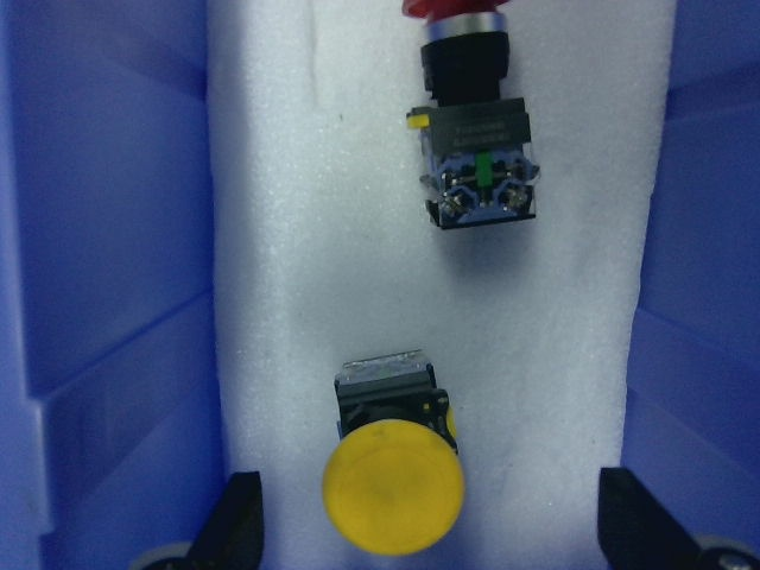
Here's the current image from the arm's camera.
From the fingertips, the distance to the red button near (475, 154) comes to 4.1 inches.
The range from the camera to the yellow button near (392, 494) is 5.7 inches.
With respect to the gripper tips, the lateral displacement of the yellow button near (392, 494) is 0.4 inches to the left.
